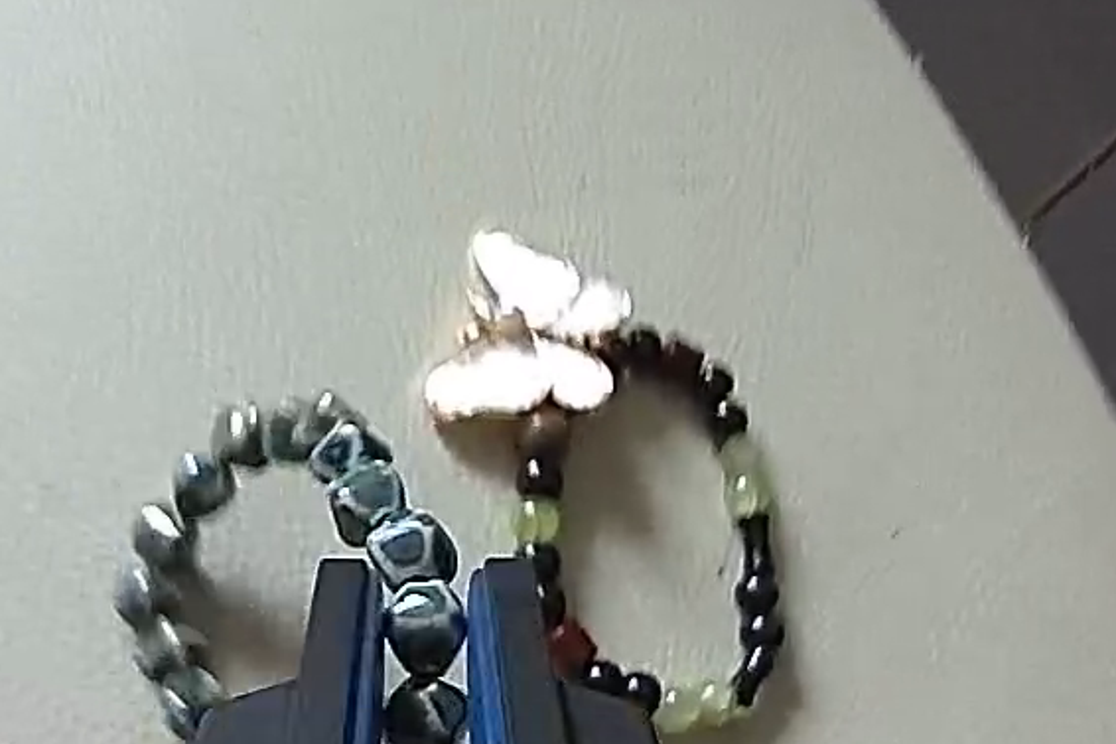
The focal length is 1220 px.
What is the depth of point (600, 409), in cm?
21.3
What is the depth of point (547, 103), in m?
0.246
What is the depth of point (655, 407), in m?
0.217
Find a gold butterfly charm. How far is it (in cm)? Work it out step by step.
Pixel: (521, 356)
Opposite edges: (466, 325), (613, 375)
Size in the image = √((613 − 466)² + (375 − 325)²) = 155 px
Actual size ≈ 2.7 cm
Distance from the camera = focal length × actual size / size in the image = 1220 × 2.7 / 155 = 21.3 cm
